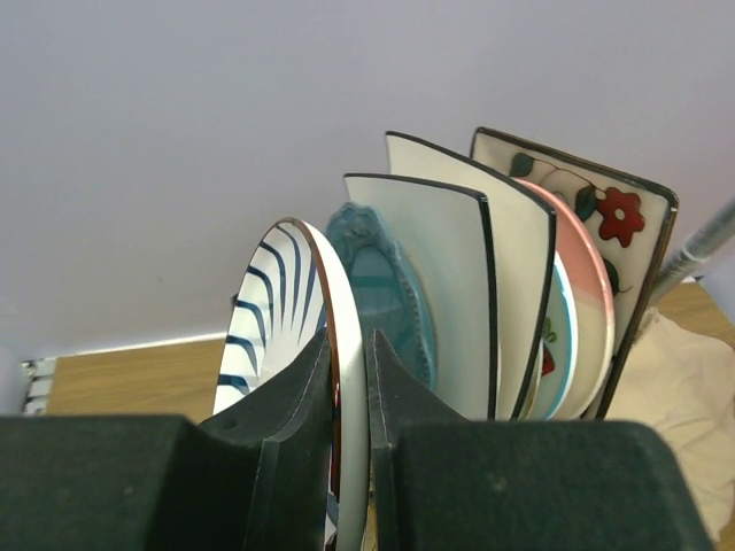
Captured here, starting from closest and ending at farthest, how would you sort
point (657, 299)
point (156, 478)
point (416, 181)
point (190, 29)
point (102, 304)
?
point (156, 478)
point (416, 181)
point (190, 29)
point (657, 299)
point (102, 304)

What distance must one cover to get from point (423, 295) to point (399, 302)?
0.02 meters

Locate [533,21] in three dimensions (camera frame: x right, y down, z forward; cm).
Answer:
(14.6, -23.2, 39.8)

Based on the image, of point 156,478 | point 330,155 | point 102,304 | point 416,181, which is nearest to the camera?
point 156,478

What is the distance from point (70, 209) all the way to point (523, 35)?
0.47 meters

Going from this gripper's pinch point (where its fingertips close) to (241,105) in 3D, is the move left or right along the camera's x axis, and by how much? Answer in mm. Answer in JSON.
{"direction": "left", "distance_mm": 109}

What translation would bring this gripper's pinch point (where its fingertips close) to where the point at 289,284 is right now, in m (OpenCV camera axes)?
(-0.036, -0.017, 0.086)

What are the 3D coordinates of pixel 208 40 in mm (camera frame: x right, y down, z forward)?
(-128, -189, 351)

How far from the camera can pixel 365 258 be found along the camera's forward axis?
33.5cm

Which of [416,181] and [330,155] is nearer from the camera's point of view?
[416,181]

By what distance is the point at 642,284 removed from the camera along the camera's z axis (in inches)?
11.03

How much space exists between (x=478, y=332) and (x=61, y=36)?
361 millimetres

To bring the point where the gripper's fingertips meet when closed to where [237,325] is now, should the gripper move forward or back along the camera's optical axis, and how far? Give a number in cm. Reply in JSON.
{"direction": "forward", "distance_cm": 9.8}

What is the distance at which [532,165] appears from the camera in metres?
0.35

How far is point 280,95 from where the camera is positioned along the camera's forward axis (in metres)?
0.40

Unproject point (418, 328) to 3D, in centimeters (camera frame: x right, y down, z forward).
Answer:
(2.9, 2.9, 27.2)

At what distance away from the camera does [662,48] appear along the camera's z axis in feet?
1.48

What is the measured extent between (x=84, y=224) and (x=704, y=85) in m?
0.69

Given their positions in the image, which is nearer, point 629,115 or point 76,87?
point 76,87

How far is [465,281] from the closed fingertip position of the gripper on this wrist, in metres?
0.10

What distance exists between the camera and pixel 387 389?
3.58 inches

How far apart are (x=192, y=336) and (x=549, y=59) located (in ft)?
1.87

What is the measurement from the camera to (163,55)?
0.35 meters

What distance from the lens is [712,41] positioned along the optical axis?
45.7 centimetres

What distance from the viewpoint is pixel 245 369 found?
24.2 cm

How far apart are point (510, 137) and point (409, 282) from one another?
0.580 ft
